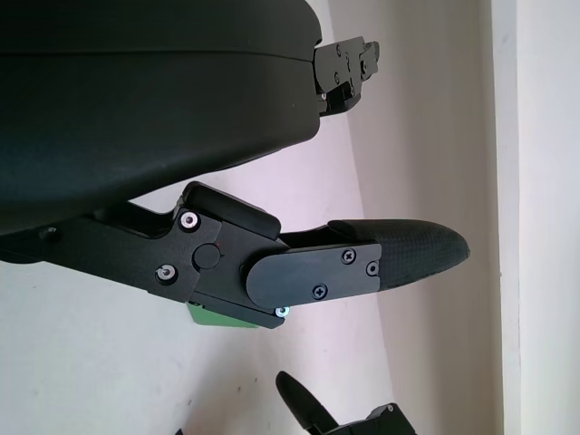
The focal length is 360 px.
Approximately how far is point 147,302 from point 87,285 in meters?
0.036

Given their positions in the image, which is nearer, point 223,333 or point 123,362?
point 123,362

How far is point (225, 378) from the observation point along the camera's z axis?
0.244m

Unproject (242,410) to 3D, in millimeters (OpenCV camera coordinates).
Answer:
(-34, 144, 258)

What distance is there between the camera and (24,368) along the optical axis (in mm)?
138

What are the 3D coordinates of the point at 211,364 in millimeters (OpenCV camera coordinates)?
(-51, 99, 233)

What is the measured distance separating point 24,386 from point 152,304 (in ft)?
0.218

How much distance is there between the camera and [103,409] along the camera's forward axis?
0.537 feet

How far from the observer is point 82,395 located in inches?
6.15

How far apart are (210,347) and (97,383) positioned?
8.0 cm

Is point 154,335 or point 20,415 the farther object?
point 154,335

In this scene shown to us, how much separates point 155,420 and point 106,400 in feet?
0.117

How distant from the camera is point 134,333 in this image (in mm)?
182

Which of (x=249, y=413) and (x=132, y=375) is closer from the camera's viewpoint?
(x=132, y=375)

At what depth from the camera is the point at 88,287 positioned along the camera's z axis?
0.533 feet

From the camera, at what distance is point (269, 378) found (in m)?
0.297

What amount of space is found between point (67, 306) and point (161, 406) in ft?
0.264

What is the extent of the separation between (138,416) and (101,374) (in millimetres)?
34

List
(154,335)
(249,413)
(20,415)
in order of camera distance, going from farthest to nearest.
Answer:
(249,413), (154,335), (20,415)

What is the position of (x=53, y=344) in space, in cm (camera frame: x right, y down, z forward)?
(-9.9, 5.5, 14.7)

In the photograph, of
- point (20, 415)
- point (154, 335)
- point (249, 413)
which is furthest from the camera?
point (249, 413)

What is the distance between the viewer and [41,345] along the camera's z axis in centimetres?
14.3

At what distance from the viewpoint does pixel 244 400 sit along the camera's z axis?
26.1 cm
